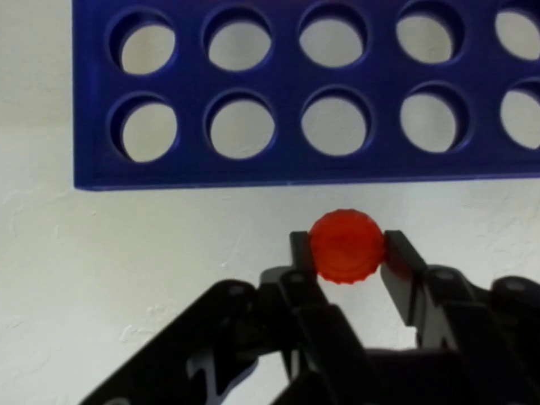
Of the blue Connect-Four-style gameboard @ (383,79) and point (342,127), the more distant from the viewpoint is point (342,127).
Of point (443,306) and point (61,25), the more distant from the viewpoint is point (61,25).
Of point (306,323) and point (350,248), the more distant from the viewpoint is point (350,248).
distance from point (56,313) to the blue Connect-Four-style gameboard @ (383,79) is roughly 25.2 cm
